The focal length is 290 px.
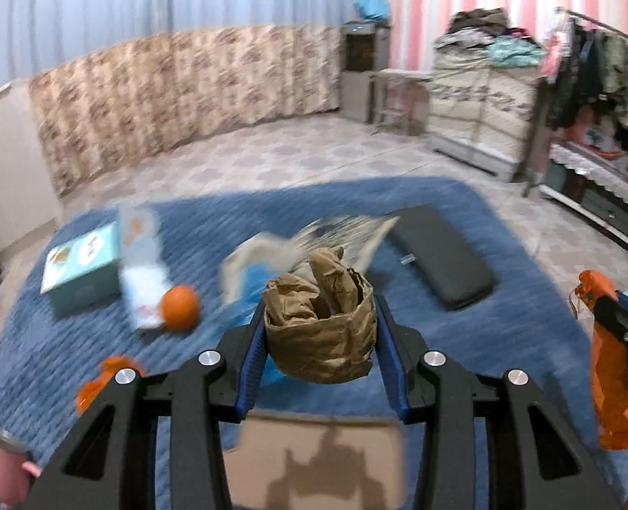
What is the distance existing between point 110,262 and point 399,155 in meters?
2.030

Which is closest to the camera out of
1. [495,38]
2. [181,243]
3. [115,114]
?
[181,243]

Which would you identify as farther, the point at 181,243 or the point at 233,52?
the point at 233,52

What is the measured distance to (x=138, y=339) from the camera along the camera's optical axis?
0.237 meters

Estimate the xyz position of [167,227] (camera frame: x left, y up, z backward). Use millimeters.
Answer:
(201, 35, -358)

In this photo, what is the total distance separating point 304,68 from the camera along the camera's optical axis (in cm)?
237.1

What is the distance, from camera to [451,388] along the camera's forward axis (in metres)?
0.064

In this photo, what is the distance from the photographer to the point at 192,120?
2.073m

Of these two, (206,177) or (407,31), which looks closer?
(206,177)

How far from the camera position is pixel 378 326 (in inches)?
4.13

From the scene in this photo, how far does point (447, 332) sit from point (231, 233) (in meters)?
0.271

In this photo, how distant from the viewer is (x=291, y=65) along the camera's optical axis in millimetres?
2289

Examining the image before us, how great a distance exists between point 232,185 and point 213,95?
112.3 centimetres

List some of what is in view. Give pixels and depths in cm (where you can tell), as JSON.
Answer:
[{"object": "crumpled brown paper bag", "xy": [321, 333], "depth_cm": 10.2}, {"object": "blue rug", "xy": [484, 333], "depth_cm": 23.7}, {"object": "teal box", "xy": [81, 270], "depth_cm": 23.9}, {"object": "orange scrap", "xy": [102, 380]}, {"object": "orange bag", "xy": [610, 394]}, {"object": "orange ball", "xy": [181, 308], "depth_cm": 24.4}]

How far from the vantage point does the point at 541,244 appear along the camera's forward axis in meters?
1.138

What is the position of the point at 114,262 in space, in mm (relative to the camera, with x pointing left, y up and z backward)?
(214, -12, -256)

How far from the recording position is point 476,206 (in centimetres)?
39.9

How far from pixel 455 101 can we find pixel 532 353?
202.1 centimetres
